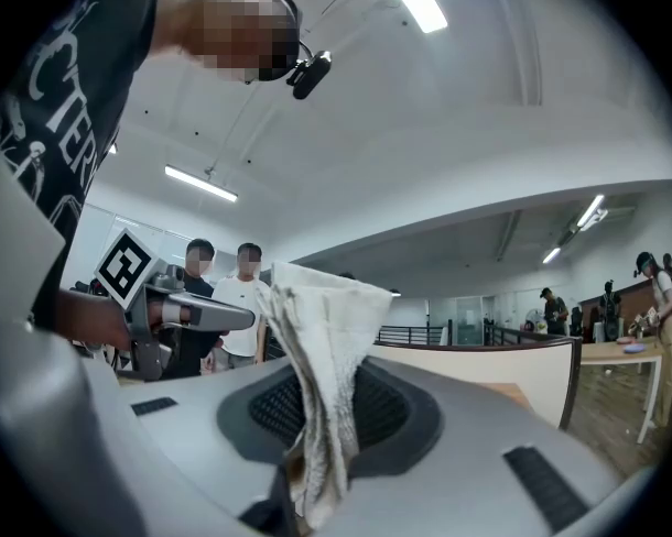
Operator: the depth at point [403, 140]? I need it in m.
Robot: 1.89
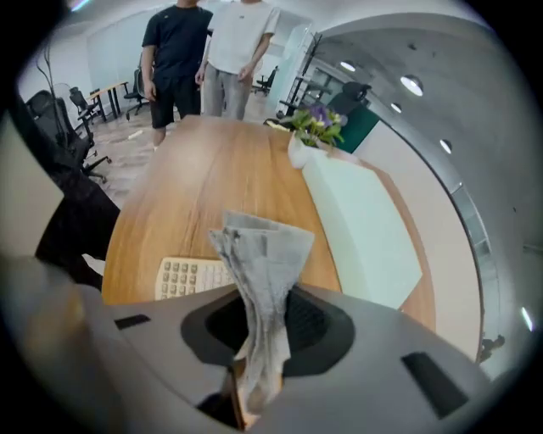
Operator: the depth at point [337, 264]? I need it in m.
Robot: 0.20
